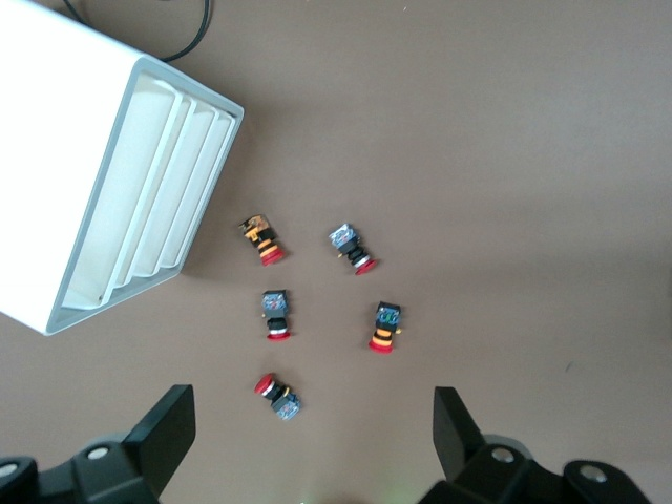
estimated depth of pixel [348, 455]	71.2 centimeters
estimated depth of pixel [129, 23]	60.8 centimeters
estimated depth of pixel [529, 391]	66.3 centimeters
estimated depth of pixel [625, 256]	61.2 centimeters
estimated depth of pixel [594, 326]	63.5 centimeters
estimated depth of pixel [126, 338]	70.5 centimeters
